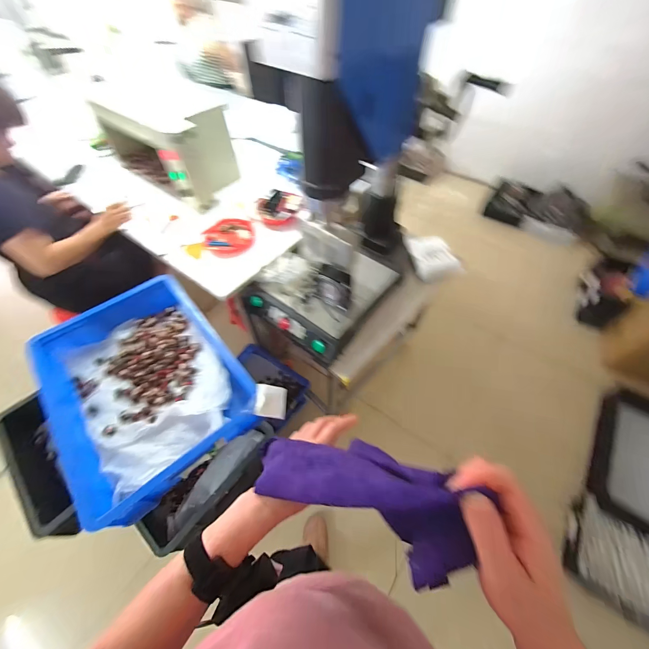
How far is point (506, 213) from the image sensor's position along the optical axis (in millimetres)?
2248

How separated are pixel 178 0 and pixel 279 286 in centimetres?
187.6

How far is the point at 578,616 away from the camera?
39.98 inches

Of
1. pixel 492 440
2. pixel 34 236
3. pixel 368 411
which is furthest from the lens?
pixel 368 411

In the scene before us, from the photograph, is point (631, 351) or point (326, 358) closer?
point (326, 358)

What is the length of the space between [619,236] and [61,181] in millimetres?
3254

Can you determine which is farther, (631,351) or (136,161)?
(631,351)

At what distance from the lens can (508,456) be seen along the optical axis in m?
1.123

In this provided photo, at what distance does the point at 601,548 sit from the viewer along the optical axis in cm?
110.0

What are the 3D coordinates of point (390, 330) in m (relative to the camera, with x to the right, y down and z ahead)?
(0.230, 0.021, 0.990)

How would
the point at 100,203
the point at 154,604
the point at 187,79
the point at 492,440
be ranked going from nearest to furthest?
the point at 154,604
the point at 100,203
the point at 492,440
the point at 187,79

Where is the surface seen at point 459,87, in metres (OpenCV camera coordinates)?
(0.322, -0.565, 0.679)

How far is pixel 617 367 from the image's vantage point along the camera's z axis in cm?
159.5

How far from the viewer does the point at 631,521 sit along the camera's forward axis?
3.758 feet

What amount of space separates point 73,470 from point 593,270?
262.8cm

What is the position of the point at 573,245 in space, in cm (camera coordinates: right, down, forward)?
(174.1, -55.4, 199.4)

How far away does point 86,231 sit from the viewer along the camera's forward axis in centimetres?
92.7

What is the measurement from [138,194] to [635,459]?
89.36 inches

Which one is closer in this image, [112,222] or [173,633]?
[173,633]

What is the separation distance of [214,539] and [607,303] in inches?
85.56

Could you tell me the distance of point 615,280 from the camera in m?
1.667

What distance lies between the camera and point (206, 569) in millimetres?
285

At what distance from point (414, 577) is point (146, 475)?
0.691 m
